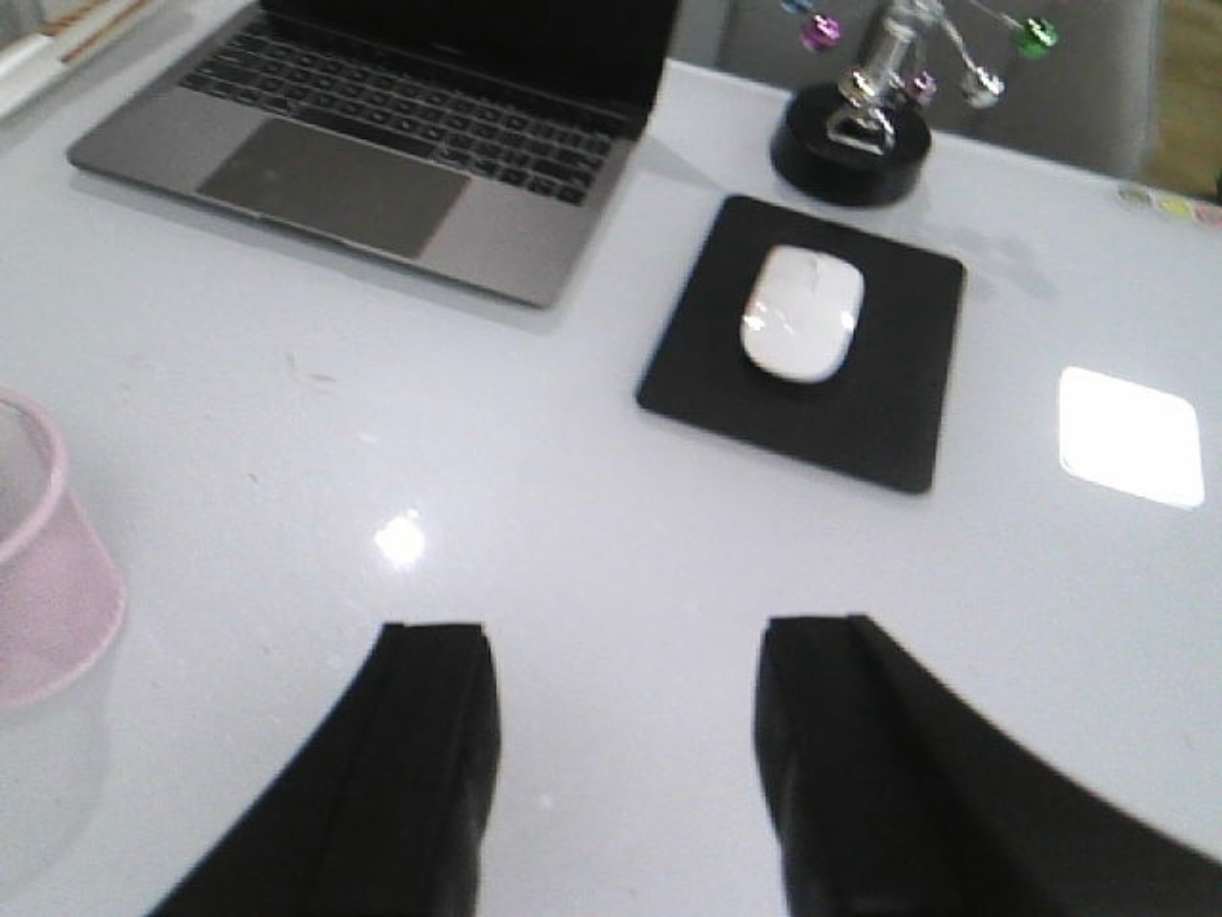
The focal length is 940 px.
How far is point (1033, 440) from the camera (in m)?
0.526
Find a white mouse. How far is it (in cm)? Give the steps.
Pixel: (799, 316)
Endpoints: (750, 297), (853, 332)
Size in the image = sqrt((853 - 750)^2 + (332 - 297)^2) = 109 px
True size: about 6.0 cm
Distance from the camera = focal length * true size / size in the image = 940 * 6.0 / 109 = 51.7 cm
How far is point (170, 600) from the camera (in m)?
0.401
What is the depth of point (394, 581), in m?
0.421
